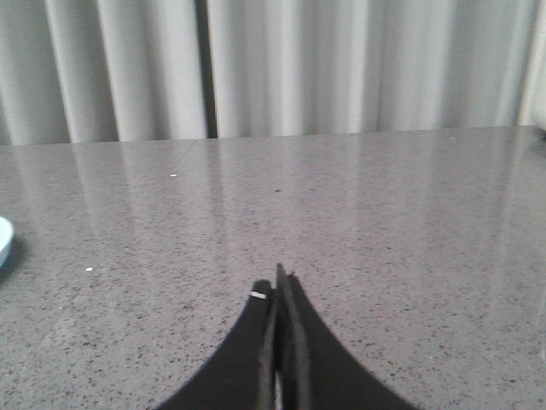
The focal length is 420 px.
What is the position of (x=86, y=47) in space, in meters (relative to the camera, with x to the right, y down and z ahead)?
(-0.308, -0.248, 0.711)

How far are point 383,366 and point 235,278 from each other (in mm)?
127

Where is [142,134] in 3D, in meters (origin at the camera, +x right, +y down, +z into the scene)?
(-0.230, -0.109, 0.757)

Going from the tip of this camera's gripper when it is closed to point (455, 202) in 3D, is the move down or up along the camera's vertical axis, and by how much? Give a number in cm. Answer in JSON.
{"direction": "up", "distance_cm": 2.5}

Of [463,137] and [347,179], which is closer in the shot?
[347,179]

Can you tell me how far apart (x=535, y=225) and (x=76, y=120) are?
0.69 metres

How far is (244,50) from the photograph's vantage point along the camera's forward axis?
70.7 cm

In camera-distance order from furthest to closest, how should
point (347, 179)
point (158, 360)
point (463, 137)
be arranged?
1. point (463, 137)
2. point (347, 179)
3. point (158, 360)

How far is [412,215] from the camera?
0.41m

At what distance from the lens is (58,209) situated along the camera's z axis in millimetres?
461

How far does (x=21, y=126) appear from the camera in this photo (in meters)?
0.74

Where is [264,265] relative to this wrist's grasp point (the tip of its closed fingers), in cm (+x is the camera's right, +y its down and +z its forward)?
(-0.7, 2.3, 21.5)

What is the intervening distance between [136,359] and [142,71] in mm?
595

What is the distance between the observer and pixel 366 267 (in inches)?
12.65

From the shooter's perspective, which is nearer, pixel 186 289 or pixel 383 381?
pixel 383 381

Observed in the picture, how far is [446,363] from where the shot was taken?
229 millimetres

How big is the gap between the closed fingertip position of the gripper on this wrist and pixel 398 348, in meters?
0.15

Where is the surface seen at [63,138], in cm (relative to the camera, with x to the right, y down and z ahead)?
(-37.8, -10.3, 77.5)

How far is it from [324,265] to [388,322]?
0.252ft

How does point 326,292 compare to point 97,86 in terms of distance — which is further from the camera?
point 97,86

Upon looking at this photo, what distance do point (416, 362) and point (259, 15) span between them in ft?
1.97

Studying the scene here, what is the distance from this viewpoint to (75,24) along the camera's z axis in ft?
2.27

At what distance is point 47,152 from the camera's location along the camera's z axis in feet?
2.30

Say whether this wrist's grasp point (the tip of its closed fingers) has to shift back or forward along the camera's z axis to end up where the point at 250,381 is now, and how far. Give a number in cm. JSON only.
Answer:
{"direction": "back", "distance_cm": 4.8}

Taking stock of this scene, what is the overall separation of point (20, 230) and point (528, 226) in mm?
473

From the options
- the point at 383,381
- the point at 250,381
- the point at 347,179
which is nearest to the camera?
the point at 250,381

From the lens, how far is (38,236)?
1.310 ft
